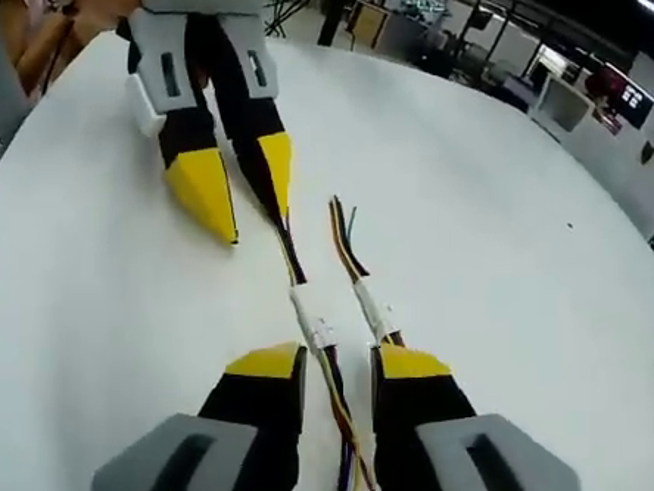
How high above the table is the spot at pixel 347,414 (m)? about 0.000 metres
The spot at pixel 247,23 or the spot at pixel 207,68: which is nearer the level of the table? the spot at pixel 207,68
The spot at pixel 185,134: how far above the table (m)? about 0.050 metres
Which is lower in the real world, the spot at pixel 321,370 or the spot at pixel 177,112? the spot at pixel 321,370
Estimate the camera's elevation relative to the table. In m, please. about 0.131 metres
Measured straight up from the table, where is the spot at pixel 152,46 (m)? about 0.083 metres
